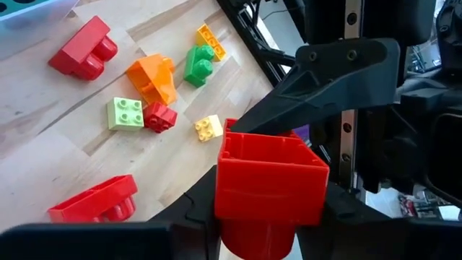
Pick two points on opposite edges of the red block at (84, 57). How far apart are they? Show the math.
Real span: about 5.7 cm
Edge pixels: (68, 74), (106, 35)
Span in the image = sqrt((106 - 68)^2 + (74 - 35)^2) = 54 px
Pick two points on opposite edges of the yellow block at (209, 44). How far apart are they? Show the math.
Real span: about 6.5 cm
Edge pixels: (198, 29), (221, 60)
Span in the image = sqrt((221 - 198)^2 + (60 - 29)^2) = 39 px
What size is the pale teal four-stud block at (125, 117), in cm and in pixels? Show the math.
Real span: about 3.5 cm
Edge pixels: (125, 98), (125, 130)
Span in the image = 130 - 98 = 32 px
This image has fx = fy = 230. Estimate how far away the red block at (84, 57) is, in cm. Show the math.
Depth = focal length * real span / span in the image = 230 * 5.7 / 54 = 24.3 cm
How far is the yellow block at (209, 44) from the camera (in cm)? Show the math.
Depth = focal length * real span / span in the image = 230 * 6.5 / 39 = 38.3 cm
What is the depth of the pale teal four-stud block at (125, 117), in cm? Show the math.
Depth = focal length * real span / span in the image = 230 * 3.5 / 32 = 25.2 cm
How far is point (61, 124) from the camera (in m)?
0.221
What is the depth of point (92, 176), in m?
0.228
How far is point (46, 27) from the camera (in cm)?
23.5
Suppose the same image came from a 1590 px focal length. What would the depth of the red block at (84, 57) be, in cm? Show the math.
Depth = focal length * real span / span in the image = 1590 * 5.7 / 54 = 167.8 cm
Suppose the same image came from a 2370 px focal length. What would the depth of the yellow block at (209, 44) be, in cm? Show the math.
Depth = focal length * real span / span in the image = 2370 * 6.5 / 39 = 395.0 cm
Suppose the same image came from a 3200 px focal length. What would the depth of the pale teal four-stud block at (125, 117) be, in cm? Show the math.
Depth = focal length * real span / span in the image = 3200 * 3.5 / 32 = 350.0 cm
